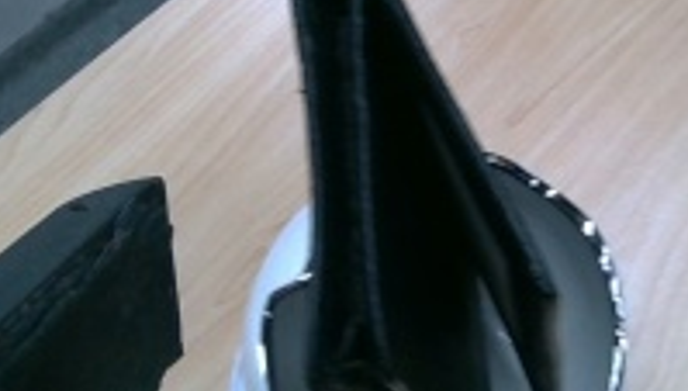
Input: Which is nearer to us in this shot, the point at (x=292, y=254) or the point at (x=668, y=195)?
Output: the point at (x=292, y=254)
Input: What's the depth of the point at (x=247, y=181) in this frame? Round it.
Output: around 40 cm
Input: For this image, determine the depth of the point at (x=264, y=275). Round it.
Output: around 26 cm
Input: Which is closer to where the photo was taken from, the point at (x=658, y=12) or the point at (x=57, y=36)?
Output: the point at (x=658, y=12)
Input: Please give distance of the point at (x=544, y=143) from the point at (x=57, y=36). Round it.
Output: around 111 cm
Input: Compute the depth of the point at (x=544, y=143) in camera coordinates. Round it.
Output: around 38 cm
